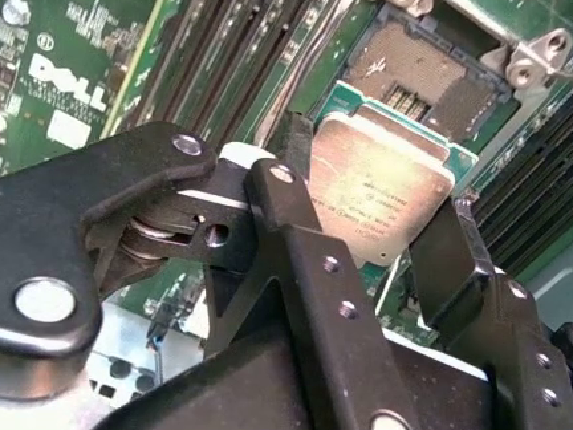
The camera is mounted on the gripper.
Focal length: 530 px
point-to-point distance the surface at (x=78, y=182)–the surface at (x=110, y=100) ... 11 centimeters
measured distance the surface at (x=247, y=289) to the surface at (x=403, y=5) ... 10 centimeters
nearer to lens (the surface at (x=389, y=104) / the surface at (x=247, y=289)) ... The surface at (x=247, y=289)
dist the surface at (x=88, y=209) to the surface at (x=389, y=104) ... 12 centimeters
estimated depth of the surface at (x=78, y=182) ... 8 centimeters
the surface at (x=88, y=209) vs the surface at (x=110, y=100) farther ... The surface at (x=110, y=100)
nearest pick (the surface at (x=403, y=5), the surface at (x=27, y=213)) ... The surface at (x=27, y=213)
